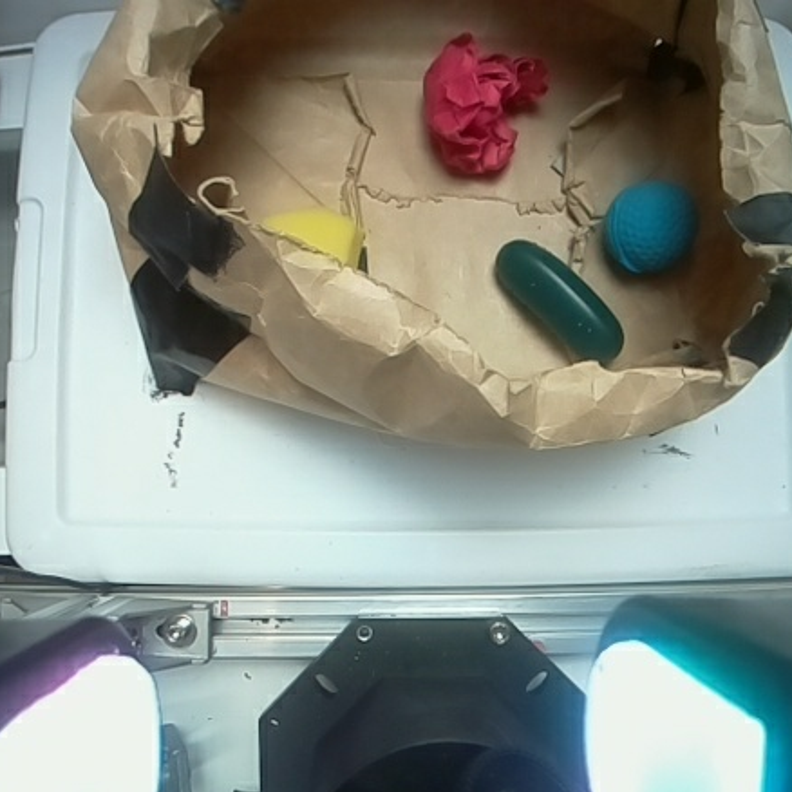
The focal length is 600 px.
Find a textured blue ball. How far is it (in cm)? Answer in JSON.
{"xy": [650, 225], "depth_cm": 25.7}
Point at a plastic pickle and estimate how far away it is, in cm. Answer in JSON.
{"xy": [559, 301], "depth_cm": 26.5}
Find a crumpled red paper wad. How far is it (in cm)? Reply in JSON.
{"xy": [478, 100], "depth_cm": 25.1}
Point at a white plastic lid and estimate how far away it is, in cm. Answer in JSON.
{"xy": [420, 498], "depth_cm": 28.4}
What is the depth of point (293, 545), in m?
0.28
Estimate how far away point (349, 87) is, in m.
0.29
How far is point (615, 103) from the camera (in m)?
0.29
